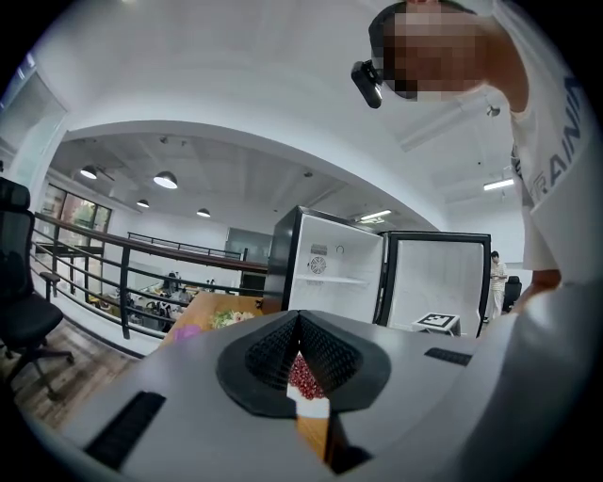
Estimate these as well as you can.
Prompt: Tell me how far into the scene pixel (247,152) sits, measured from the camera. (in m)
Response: roughly 2.52 m

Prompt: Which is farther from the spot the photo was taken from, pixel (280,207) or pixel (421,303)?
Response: pixel (280,207)

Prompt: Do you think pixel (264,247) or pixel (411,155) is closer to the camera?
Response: pixel (411,155)

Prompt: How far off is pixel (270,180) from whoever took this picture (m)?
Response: roughly 3.46 m

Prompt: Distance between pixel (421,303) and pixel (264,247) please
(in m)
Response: roughly 5.72 m

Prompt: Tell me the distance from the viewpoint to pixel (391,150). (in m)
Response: roughly 2.02 m

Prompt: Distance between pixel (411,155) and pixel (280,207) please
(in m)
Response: roughly 4.11 m

